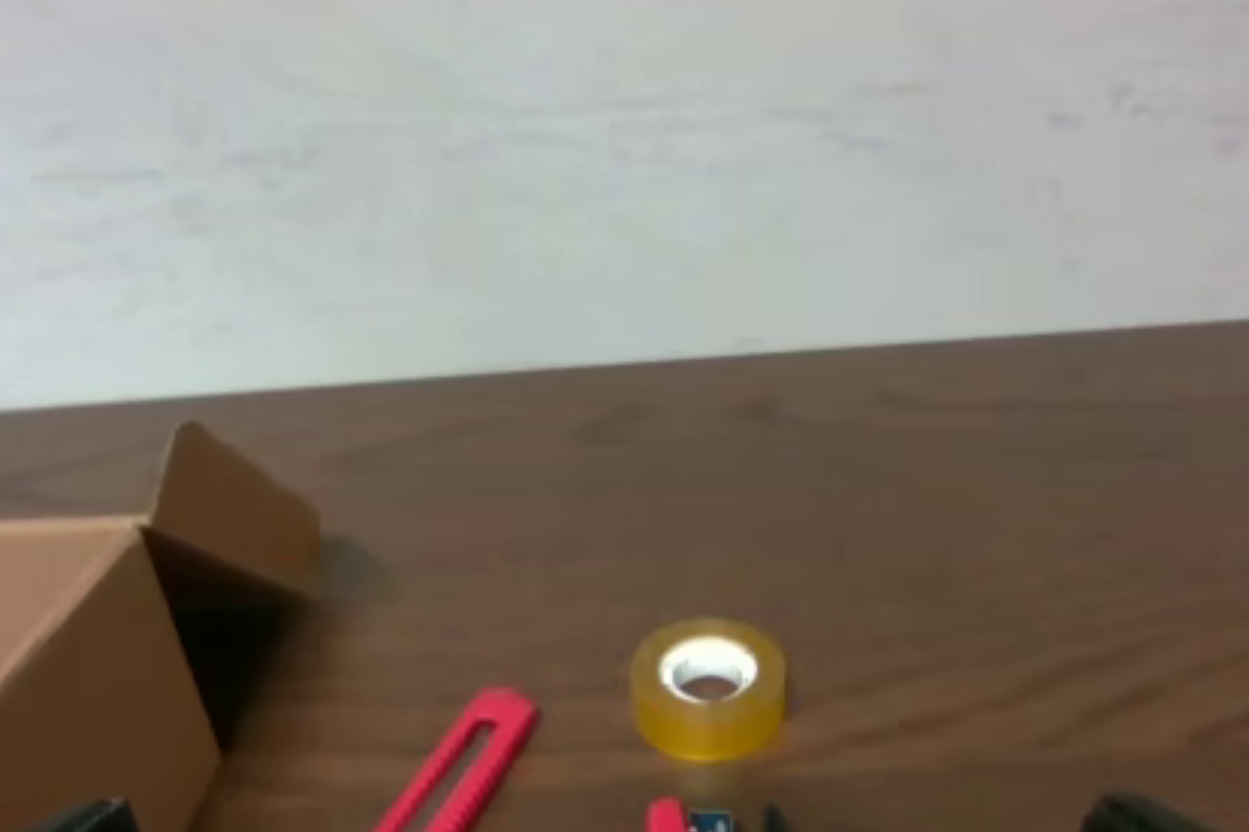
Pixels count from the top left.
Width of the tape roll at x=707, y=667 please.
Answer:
roughly 5.1 centimetres
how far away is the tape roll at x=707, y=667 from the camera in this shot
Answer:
roughly 35.7 centimetres
